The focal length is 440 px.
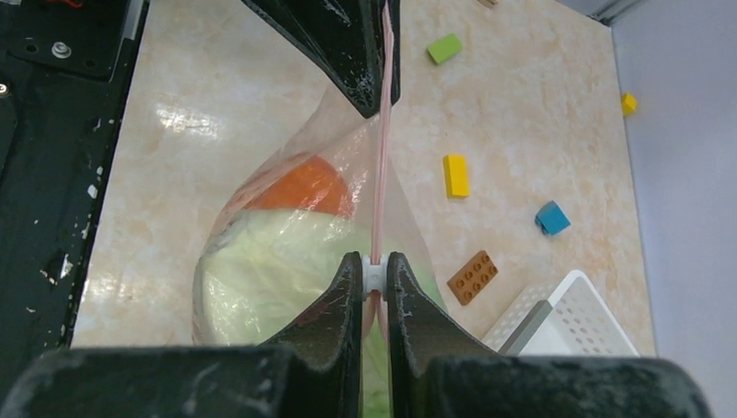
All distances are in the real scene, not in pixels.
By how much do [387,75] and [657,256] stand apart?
0.675m

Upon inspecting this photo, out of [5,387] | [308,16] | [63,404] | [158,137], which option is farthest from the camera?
[158,137]

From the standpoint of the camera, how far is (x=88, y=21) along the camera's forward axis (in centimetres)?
38.3

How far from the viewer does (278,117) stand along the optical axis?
44.7 cm

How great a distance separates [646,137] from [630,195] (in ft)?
0.378

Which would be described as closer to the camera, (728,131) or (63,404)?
(63,404)

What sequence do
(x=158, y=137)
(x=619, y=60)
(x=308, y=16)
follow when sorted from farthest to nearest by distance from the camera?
(x=619, y=60)
(x=158, y=137)
(x=308, y=16)

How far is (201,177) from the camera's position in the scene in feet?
1.319

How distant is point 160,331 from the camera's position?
360mm

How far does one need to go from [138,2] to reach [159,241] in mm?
229

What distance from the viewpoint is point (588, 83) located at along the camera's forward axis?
690 mm

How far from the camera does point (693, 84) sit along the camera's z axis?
0.643m

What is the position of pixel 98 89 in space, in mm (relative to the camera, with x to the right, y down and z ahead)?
(-232, -103, 382)

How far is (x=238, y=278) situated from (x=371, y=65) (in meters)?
0.094

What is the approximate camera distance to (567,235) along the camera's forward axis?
585mm

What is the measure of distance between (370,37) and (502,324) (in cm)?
39.9

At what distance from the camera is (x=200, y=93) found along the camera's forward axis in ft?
1.376

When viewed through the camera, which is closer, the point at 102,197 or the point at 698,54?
the point at 102,197

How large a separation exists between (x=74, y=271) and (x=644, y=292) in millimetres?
703

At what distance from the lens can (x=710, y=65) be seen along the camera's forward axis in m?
0.623

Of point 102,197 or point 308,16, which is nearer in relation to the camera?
point 308,16

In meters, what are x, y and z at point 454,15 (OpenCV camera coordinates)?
(0.119, -0.268, 0.590)

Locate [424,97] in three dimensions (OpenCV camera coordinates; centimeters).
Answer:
(6.9, -13.7, 53.3)
